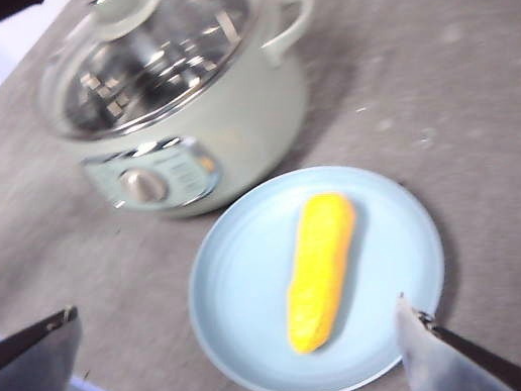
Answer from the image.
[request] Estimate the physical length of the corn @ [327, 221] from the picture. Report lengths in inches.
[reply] 5
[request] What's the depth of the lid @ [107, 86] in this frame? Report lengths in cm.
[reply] 50
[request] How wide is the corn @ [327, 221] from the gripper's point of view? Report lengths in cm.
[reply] 4
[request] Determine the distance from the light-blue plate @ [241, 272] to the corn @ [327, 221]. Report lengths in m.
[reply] 0.09
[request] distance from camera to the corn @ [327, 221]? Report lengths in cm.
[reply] 35
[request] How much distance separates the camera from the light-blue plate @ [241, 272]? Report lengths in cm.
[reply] 40
